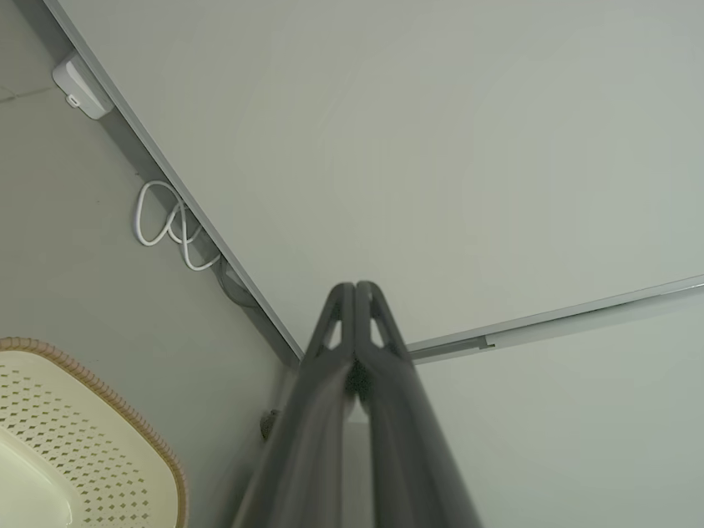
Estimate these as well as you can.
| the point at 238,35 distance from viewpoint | 59.1 cm. |
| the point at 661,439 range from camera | 100.0 cm. |
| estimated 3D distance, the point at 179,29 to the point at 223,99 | 11.0 cm. |
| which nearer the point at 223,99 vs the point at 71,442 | The point at 71,442. |
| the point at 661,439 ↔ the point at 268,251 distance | 109.5 cm. |
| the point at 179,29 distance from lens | 59.4 cm. |
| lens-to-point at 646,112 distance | 58.0 cm. |
